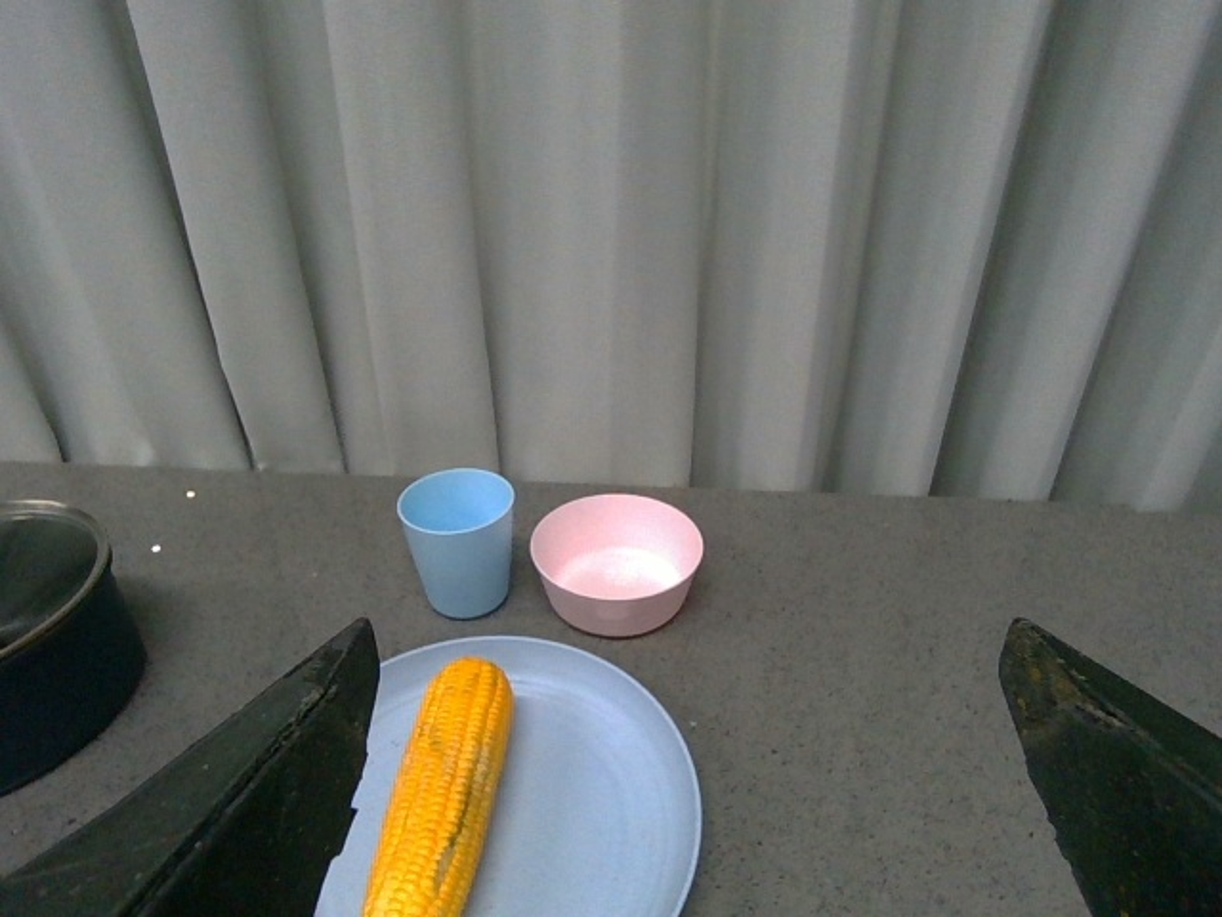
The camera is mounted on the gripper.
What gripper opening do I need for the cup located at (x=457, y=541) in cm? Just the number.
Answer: 6.7
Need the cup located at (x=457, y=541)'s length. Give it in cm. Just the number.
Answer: 10.5
